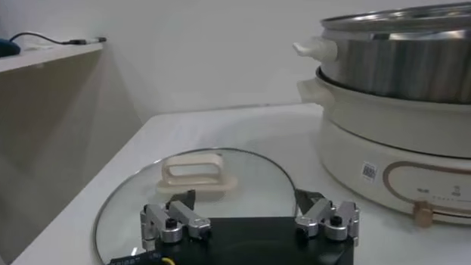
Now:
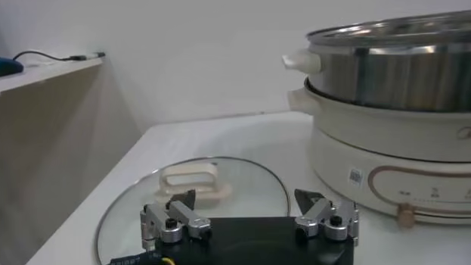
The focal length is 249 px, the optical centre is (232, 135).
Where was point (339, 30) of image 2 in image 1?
[355, 18]
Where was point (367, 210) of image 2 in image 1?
[381, 208]
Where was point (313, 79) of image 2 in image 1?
[326, 68]
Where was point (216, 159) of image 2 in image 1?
[221, 150]
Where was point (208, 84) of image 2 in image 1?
[212, 73]
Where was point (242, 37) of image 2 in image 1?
[249, 25]
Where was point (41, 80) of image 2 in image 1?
[38, 63]
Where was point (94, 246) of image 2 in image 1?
[92, 238]
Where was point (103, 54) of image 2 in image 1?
[104, 40]
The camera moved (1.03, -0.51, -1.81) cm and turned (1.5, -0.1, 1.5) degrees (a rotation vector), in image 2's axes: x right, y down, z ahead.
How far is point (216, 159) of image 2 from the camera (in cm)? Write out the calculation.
In image 1: (221, 150)
Lens distortion: small
Without the rotation = (221, 150) rotated by (-1.5, 0.1, -1.5) degrees = (222, 157)
Disparity in x = 222 - 216 = 6 px, too small to triangulate
Depth ≈ 49.9 cm
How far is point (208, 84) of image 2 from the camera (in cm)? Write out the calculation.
In image 1: (212, 73)
Lens distortion: small
Without the rotation = (212, 73) rotated by (-1.5, 0.1, -1.5) degrees = (211, 80)
Disparity in y = 80 - 84 = -4 px, too small to triangulate
Depth ≈ 68.2 cm
